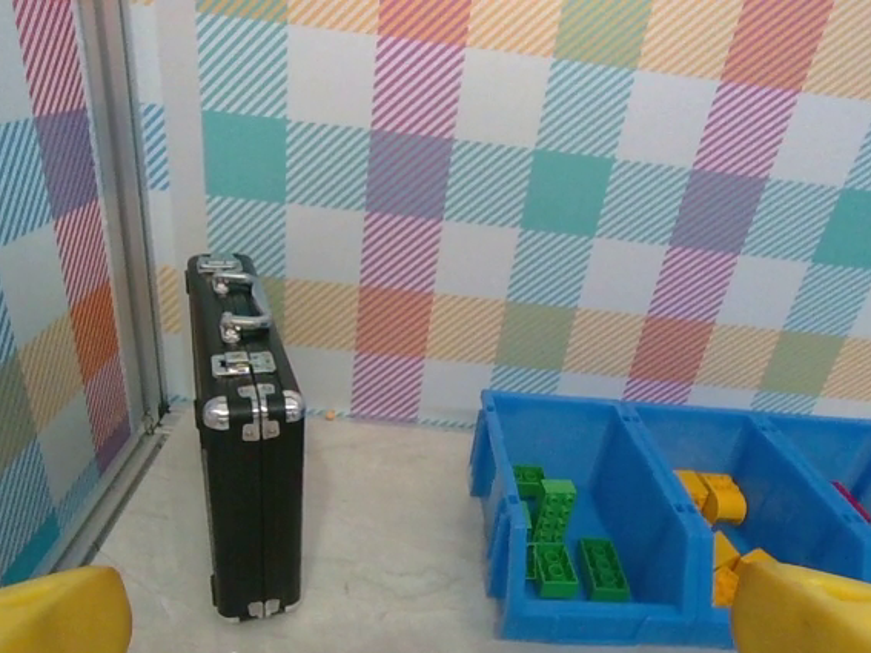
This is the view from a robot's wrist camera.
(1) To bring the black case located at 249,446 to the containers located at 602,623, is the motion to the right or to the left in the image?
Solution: Right.
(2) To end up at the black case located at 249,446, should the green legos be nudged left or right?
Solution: Left.
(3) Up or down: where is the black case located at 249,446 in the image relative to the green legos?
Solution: Up.
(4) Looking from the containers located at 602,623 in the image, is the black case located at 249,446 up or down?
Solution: Up.
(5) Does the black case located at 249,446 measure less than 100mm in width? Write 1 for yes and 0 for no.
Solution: 1
